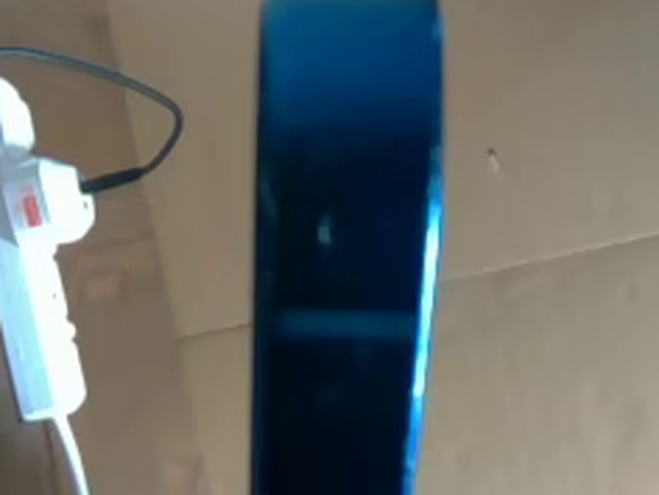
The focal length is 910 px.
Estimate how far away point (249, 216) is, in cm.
97.3
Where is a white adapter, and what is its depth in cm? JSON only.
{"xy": [29, 202], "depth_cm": 52.4}
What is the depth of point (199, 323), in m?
0.982
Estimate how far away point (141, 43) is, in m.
0.962
